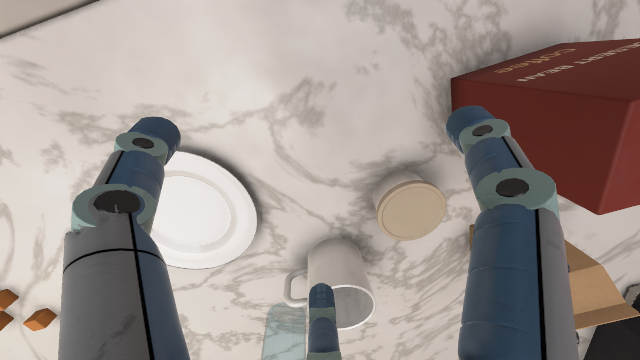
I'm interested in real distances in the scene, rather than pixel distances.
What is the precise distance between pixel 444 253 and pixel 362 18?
0.386 metres

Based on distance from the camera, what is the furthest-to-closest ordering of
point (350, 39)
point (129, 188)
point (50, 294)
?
point (50, 294), point (350, 39), point (129, 188)

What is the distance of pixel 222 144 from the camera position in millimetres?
308

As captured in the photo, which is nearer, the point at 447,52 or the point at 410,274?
the point at 447,52

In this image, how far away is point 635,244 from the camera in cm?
44.2

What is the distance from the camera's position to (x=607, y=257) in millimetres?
454

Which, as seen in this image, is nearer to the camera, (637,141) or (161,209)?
(637,141)

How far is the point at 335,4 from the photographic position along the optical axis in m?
0.249

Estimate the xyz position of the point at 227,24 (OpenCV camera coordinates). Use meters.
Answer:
(-0.097, -0.163, 0.250)

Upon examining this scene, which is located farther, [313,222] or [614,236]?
[614,236]

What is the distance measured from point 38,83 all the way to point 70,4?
9.7 centimetres

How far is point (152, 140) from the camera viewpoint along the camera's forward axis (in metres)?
0.093

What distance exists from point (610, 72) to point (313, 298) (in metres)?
0.262

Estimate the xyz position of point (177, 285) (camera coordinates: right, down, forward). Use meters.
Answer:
(-0.247, 0.183, 0.414)

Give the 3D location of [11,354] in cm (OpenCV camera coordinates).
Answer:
(-60.6, 34.3, 46.9)

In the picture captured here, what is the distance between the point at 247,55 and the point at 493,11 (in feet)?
0.897

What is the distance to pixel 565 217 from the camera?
1.317 ft

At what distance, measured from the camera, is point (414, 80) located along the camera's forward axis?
288 mm

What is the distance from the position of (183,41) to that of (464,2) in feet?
0.993

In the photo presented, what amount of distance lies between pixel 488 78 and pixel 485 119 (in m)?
0.196

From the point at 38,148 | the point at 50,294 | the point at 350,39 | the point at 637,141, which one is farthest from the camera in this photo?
the point at 50,294

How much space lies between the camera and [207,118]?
0.292 meters

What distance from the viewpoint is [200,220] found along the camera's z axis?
35.2cm
